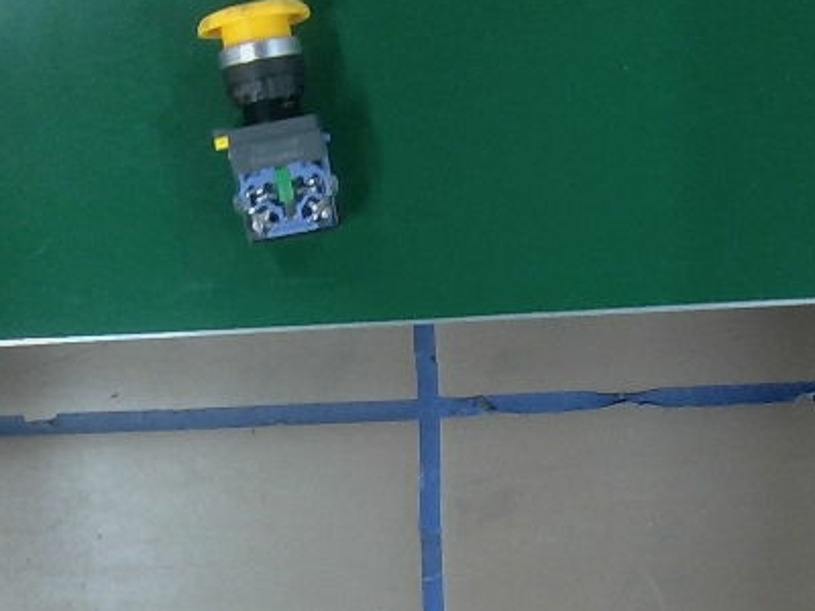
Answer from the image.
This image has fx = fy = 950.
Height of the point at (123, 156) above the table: 7 centimeters.
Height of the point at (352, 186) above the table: 7 centimeters.
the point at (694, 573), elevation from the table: 0 centimeters.
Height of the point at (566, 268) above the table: 7 centimeters.
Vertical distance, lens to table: 44 centimeters.
